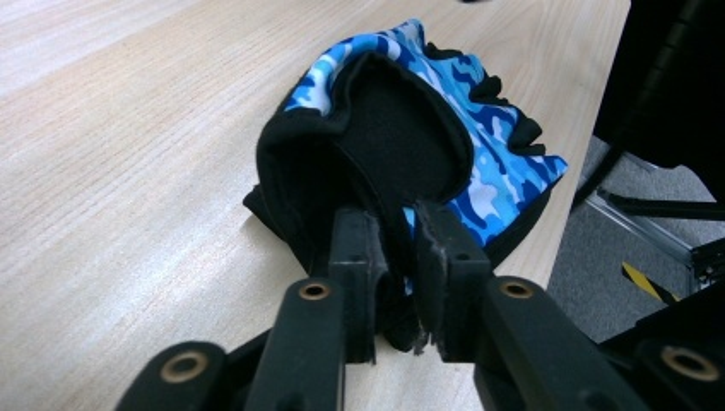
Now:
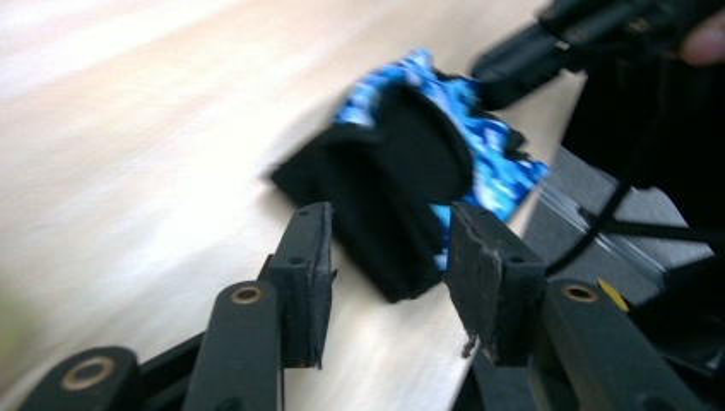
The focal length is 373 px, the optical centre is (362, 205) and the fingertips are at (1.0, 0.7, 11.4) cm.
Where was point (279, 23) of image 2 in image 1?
[262, 15]
